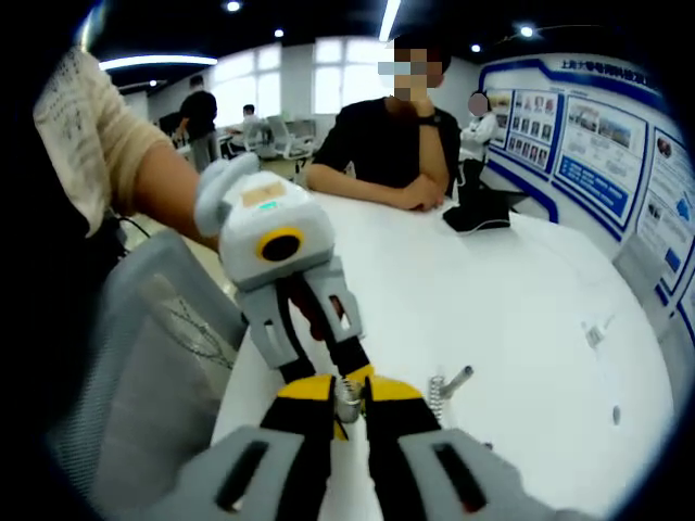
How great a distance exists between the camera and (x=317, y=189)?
60.6 centimetres

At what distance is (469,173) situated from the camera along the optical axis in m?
1.89

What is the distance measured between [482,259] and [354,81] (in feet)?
14.29

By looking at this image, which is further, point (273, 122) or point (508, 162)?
point (508, 162)

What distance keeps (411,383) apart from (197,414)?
0.914 feet

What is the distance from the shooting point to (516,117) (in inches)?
81.05

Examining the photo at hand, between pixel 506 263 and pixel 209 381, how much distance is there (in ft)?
1.93

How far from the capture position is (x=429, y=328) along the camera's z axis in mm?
280

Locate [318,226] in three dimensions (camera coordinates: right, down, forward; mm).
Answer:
(-19, -24, 126)

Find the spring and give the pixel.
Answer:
[348,404]

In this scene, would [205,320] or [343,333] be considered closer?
[343,333]

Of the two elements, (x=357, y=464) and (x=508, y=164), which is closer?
(x=357, y=464)

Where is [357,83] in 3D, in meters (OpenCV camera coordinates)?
(0.111, -3.378, 3.148)

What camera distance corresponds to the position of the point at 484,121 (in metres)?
1.66

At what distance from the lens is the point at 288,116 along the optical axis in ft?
11.70

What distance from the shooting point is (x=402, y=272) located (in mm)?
364

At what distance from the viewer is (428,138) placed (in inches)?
19.65

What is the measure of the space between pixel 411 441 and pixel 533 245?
25.08 inches
